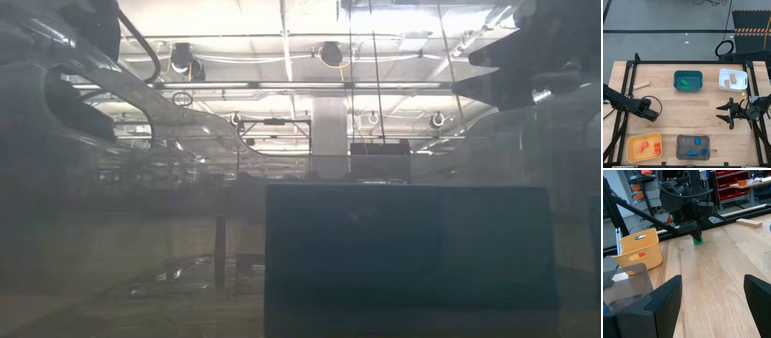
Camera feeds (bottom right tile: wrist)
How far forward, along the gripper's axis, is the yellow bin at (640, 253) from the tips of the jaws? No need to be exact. 32 cm.
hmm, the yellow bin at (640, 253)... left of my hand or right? Left.
